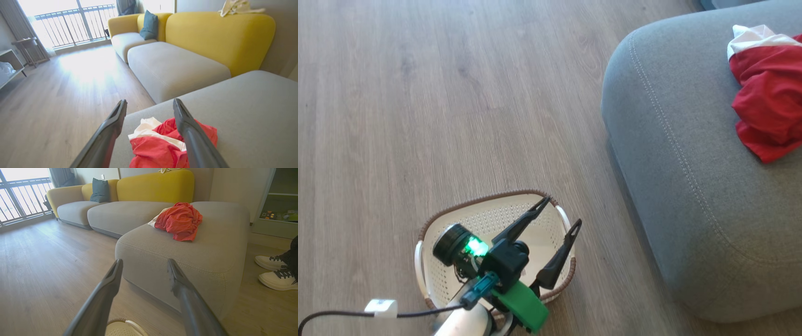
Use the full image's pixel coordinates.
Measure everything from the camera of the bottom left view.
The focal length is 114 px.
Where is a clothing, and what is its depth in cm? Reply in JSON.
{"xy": [180, 220], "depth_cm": 44.8}
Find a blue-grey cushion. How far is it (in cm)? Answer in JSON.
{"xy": [100, 190], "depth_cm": 171.6}
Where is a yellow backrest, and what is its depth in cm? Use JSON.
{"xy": [153, 185], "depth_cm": 130.1}
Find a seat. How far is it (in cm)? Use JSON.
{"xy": [186, 247], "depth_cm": 42.3}
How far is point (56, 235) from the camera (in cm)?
166.7
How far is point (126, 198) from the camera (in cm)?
164.0
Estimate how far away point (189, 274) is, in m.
0.369
